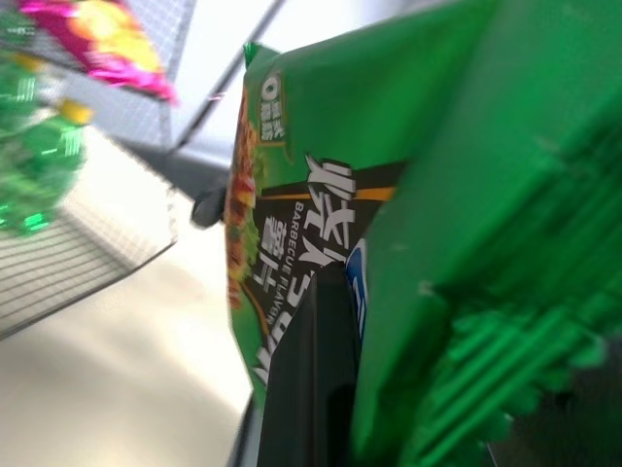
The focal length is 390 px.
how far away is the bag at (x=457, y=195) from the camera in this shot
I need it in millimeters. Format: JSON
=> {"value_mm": 71}
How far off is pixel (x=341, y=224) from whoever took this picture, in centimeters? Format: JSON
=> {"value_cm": 9.9}
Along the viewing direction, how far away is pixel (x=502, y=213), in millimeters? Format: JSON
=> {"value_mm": 61}
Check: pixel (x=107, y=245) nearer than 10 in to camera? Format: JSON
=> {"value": false}
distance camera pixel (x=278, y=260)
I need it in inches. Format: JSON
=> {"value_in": 5.3}
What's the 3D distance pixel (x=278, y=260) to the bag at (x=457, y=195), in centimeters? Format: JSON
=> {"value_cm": 7.6}
